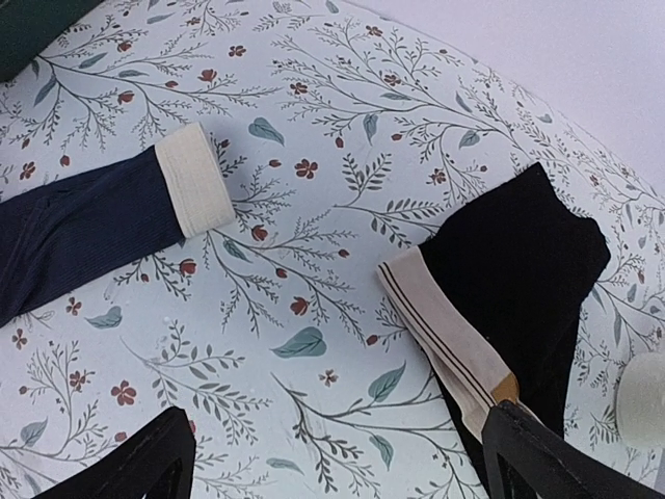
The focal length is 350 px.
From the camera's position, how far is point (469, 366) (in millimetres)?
213

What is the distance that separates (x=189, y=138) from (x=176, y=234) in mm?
63

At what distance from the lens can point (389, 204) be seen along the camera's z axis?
0.260 metres

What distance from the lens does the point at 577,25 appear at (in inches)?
9.90

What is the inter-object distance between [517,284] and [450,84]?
20.7 centimetres

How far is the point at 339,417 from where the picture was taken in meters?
0.206

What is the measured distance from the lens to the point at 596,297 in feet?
0.907

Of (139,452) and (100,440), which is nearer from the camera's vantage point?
(139,452)

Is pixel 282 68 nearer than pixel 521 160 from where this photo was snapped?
Yes

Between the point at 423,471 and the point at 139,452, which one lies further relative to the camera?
the point at 423,471

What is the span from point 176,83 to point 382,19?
9.19 inches

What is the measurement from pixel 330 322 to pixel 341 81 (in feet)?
0.678

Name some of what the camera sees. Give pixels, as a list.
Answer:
- cream-beige band (442, 333)

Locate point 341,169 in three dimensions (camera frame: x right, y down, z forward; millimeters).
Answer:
(5, -57, 261)

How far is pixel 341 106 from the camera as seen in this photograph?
0.924 feet

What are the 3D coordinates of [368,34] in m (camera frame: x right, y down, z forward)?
(0.035, -0.219, 0.321)

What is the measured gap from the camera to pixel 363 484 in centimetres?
19.3

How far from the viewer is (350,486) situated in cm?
19.2
